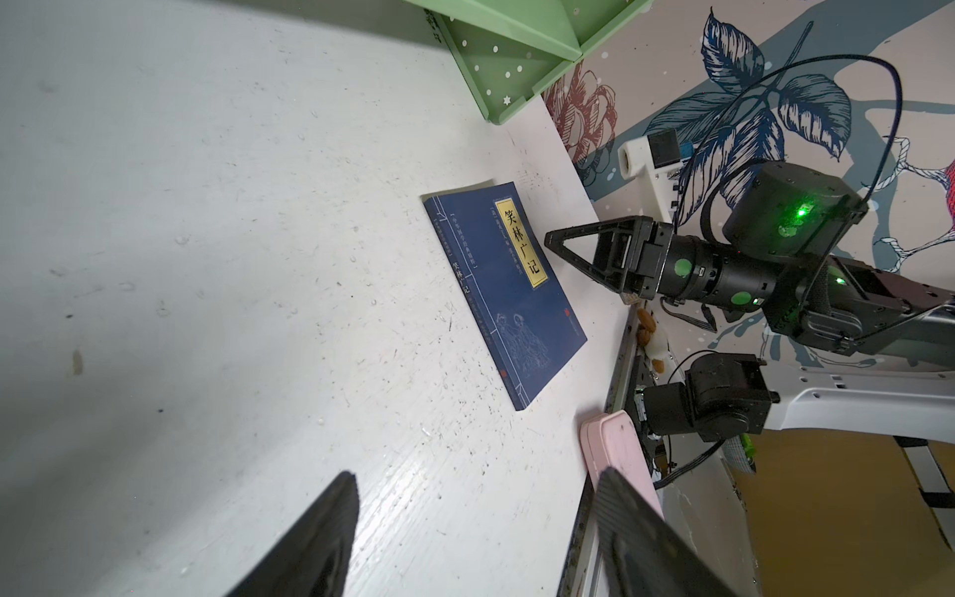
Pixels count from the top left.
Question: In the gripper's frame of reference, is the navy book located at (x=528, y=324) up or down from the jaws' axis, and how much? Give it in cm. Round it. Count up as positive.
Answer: -9

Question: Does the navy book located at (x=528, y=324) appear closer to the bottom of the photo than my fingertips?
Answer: No

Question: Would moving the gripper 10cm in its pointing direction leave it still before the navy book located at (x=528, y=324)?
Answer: Yes

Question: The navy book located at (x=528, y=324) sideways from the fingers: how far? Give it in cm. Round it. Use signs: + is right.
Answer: 6

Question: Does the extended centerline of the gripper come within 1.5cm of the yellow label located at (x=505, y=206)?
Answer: No

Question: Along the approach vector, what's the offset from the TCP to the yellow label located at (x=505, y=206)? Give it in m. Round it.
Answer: 0.30

